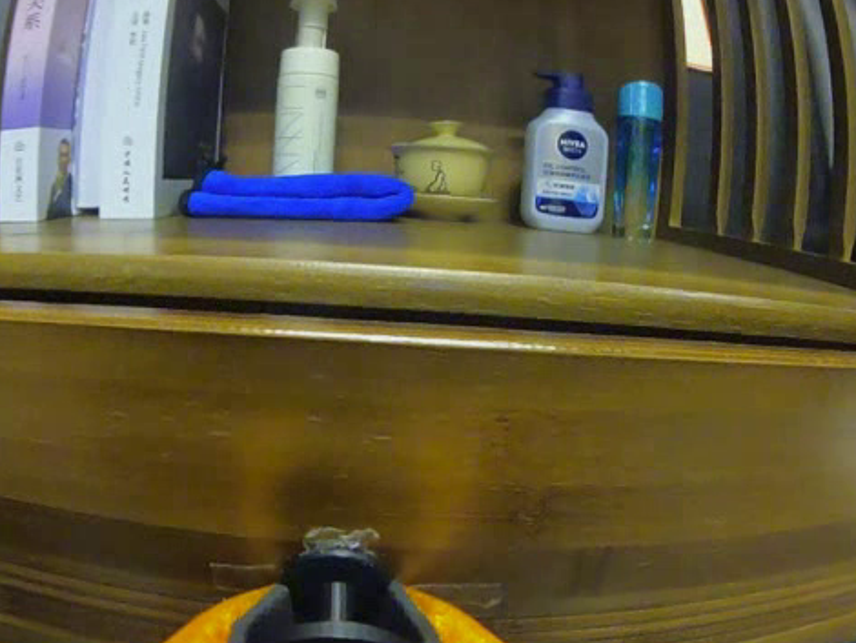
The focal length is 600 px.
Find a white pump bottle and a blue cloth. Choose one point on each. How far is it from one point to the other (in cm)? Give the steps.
White pump bottle: pixel (312, 64), depth: about 37.9 cm
Blue cloth: pixel (337, 195), depth: about 35.4 cm
Offset in the image plane: about 12.8 cm
Depth offset = 37.9 - 35.4 = 2.5 cm
Straight-line distance = sqrt(offset in the image plane^2 + depth offset^2) = sqrt(12.8^2 + 2.5^2) = 13.0 cm
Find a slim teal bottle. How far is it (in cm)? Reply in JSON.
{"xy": [636, 141], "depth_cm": 39.4}
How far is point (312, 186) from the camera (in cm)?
34.9
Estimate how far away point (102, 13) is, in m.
0.311
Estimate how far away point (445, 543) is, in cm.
17.7
